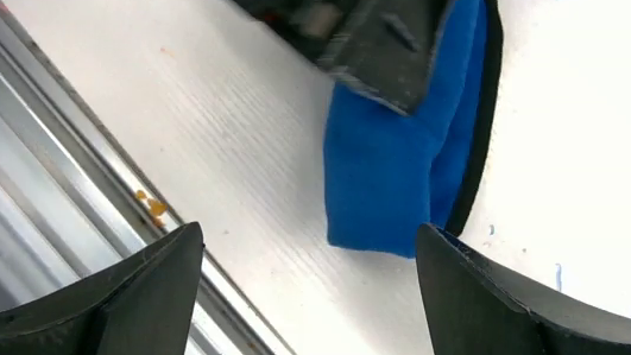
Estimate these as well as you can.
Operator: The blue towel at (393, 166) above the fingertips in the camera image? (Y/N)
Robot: Y
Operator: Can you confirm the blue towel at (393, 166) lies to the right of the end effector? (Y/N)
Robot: Y
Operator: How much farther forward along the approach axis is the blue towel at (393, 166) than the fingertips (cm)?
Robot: 5.4 cm
